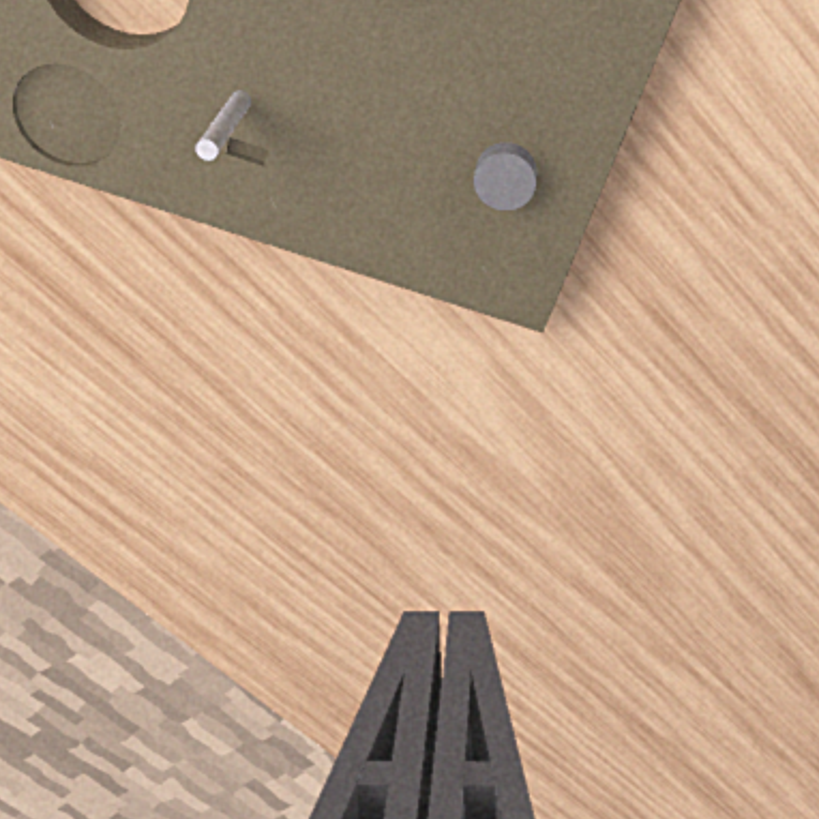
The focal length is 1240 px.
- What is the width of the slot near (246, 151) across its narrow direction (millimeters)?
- 6 mm
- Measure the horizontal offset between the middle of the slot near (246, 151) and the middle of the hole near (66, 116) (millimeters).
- 59 mm
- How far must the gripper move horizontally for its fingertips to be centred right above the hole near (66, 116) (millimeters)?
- 159 mm
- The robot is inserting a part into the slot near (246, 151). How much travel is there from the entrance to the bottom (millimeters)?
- 4 mm
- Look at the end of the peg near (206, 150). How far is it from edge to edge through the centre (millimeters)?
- 6 mm
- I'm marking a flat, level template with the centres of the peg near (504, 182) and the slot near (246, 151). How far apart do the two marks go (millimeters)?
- 86 mm
